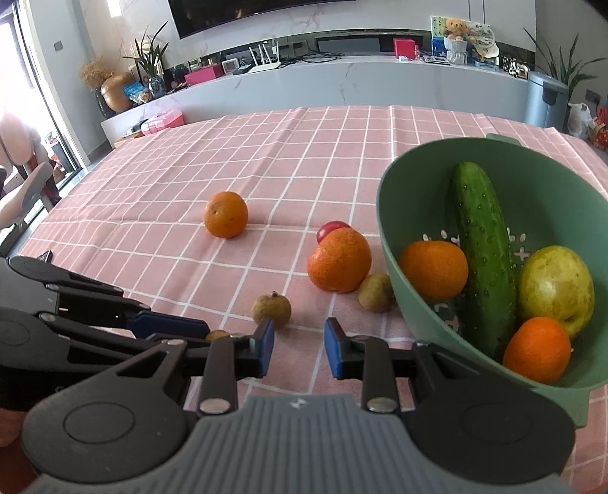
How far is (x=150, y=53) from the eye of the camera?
60.19 inches

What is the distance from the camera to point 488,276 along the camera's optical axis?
144 mm

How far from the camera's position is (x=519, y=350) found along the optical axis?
0.342ft

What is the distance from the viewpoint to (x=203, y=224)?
292 millimetres

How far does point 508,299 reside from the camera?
0.135 metres

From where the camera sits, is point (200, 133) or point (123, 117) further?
point (123, 117)

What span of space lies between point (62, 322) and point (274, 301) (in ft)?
0.424

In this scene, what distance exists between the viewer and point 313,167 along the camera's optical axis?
1.095 ft

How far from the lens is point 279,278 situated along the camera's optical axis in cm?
22.6

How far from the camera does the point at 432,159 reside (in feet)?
0.610

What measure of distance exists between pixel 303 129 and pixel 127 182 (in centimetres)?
32.0

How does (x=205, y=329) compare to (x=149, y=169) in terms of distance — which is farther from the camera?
(x=149, y=169)

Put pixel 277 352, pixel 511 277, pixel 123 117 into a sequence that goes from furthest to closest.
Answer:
pixel 123 117
pixel 277 352
pixel 511 277

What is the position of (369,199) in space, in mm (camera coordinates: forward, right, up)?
(275, 69, 57)

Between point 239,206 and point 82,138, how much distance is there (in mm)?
2872

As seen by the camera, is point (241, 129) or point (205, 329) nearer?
point (205, 329)

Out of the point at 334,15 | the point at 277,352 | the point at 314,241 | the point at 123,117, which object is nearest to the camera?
the point at 277,352

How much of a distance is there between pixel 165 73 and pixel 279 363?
97.04 inches

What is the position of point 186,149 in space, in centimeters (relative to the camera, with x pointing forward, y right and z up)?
(46.7, -20.7, 19.5)

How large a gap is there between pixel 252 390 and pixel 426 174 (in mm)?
192

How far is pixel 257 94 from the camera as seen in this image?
1.559 m

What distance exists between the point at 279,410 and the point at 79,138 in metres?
3.049

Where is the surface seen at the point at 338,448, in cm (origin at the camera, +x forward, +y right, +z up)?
(4.1, 0.7, -3.4)
